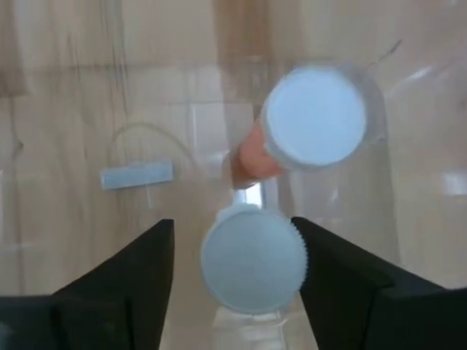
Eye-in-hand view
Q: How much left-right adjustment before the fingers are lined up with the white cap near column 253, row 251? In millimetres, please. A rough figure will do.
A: right 4 millimeters
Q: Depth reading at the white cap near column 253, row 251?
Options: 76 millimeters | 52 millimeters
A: 76 millimeters
